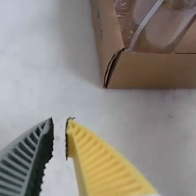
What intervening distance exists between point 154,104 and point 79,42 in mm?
96

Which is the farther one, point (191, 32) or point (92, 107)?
point (191, 32)

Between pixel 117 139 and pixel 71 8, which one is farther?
pixel 71 8

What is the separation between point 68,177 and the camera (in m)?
0.17

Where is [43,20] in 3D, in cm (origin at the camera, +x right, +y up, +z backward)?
(-5.9, 8.5, -25.7)

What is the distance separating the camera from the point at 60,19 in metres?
0.26

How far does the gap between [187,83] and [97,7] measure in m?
0.11

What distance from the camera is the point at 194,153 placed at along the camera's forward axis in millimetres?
203

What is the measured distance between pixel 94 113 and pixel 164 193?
0.253ft

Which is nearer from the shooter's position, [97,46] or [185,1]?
[185,1]

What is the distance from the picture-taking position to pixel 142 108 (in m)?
0.22

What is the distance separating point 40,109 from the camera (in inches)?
7.85

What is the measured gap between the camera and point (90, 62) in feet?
0.77

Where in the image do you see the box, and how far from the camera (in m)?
(114, 68), 0.189 m

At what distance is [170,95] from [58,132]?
10.7 cm

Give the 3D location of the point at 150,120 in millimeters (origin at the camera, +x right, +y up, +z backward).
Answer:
(44, -19, -212)

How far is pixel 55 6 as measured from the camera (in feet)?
0.89

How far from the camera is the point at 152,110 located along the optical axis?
8.58 inches
